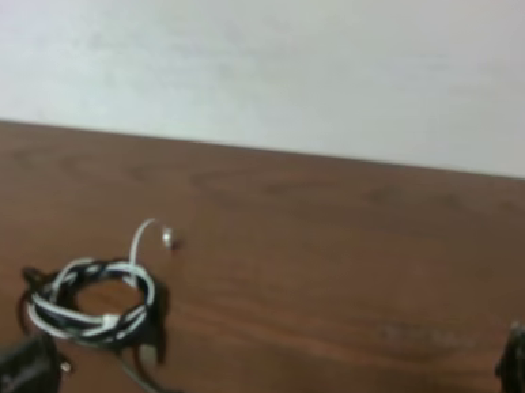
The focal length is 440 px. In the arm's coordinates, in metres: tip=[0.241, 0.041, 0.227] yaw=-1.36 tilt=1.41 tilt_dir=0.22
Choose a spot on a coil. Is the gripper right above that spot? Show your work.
Coil: at (98, 301)
Going straight down, the gripper lands: below the image
Offset right in the image ≈ -0.172 m
Offset up in the image ≈ 0.239 m
Image right, in the arm's axes = (cos(yaw), sin(yaw)) = (cos(-1.36), sin(-1.36)) = (0.209, -0.978)
Image up, in the arm's axes = (-sin(yaw), cos(yaw)) = (0.978, 0.209)
Move = offset right × image right + offset up × image up = -0.172 × (0.209, -0.978) + 0.239 × (0.978, 0.209) = (0.198, 0.218) m
Target = tip + move = (0.241, 0.041) + (0.198, 0.218) = (0.439, 0.259) m
Length of the move = √(0.198² + 0.218²) = 0.294 m
Lined up (within 0.02 m)? 0.294 ≥ 0.02, so no
